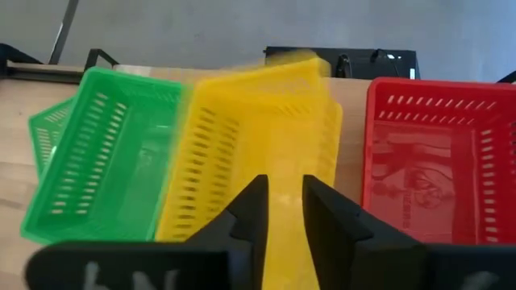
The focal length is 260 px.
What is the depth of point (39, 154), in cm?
41.3
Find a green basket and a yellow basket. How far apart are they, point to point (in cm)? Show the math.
Green basket: at (95, 202), depth ≈ 25.5 cm
Yellow basket: at (262, 127), depth ≈ 23.2 cm
Difference across the image ≈ 18.1 cm
Depth difference = 25.5 - 23.2 = 2.3 cm
Total distance = √(difference across the image² + depth difference²) = √(18.1² + 2.3²) = 18.2 cm
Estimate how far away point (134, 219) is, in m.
0.248
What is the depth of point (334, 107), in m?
0.189
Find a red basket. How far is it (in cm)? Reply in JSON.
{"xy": [439, 152], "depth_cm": 23.4}
